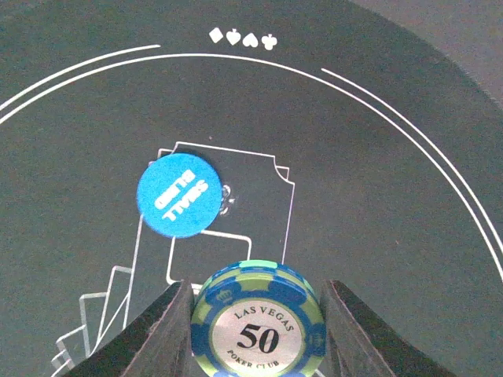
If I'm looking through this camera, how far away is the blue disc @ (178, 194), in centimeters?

17.8 centimeters.

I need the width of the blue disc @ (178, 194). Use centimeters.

5.0 centimeters.

